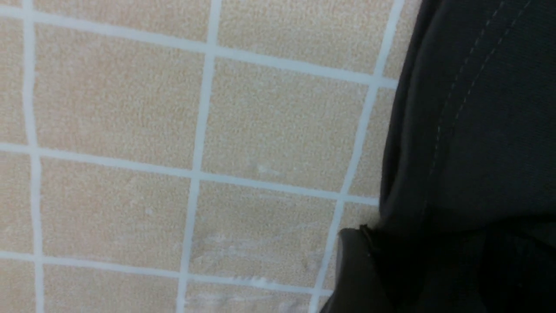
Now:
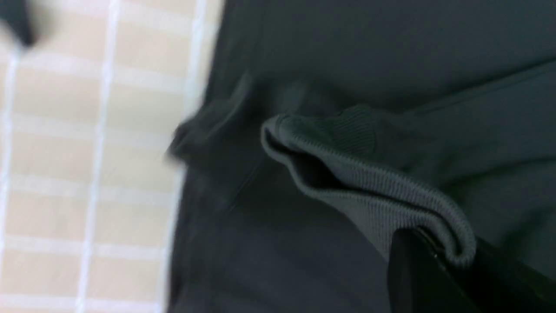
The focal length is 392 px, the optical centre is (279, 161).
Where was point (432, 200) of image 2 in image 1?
moved
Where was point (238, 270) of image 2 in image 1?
out of view
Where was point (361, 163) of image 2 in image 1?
moved
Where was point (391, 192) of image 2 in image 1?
moved
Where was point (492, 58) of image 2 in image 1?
out of view
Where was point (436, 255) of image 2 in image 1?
on the gripper
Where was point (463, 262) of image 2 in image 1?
on the gripper
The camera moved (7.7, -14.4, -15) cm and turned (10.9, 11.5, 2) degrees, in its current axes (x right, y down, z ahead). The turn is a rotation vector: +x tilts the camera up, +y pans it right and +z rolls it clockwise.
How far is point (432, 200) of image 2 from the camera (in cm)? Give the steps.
Match in image 1: it moved, so can't triangulate
Estimated depth ~ 10.5 cm
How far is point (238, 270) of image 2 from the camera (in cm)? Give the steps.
Match in image 1: out of view, so can't triangulate
Estimated depth ~ 26.4 cm
